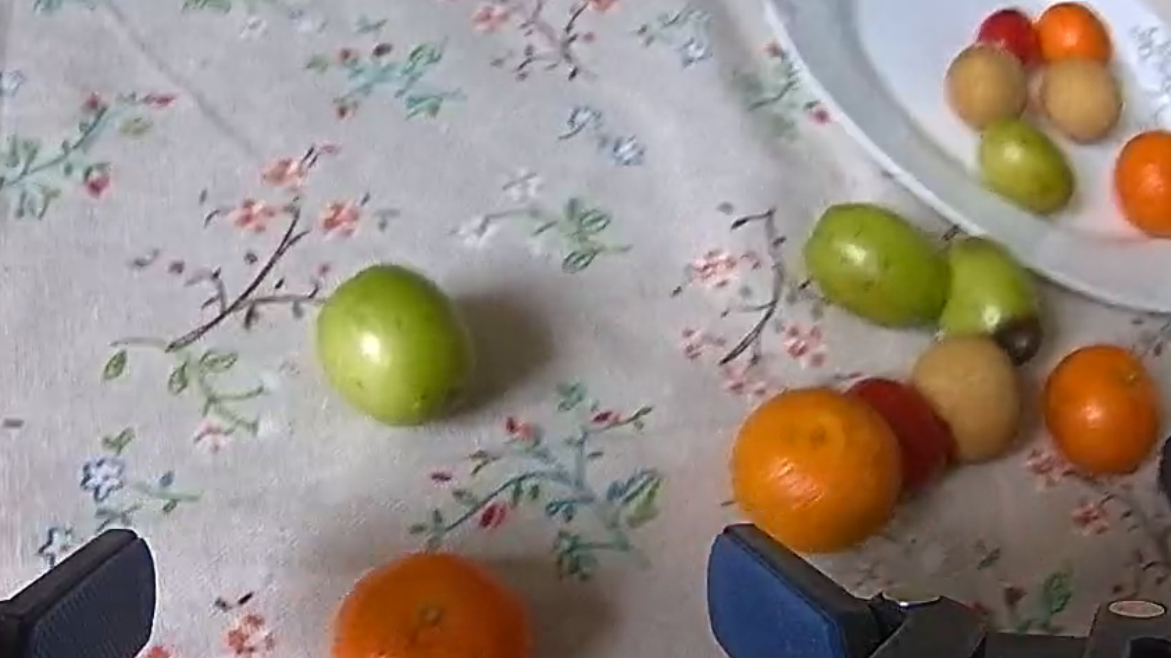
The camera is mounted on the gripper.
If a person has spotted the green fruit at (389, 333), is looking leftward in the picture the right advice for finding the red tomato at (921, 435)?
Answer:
no
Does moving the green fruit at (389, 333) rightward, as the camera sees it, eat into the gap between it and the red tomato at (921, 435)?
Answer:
yes
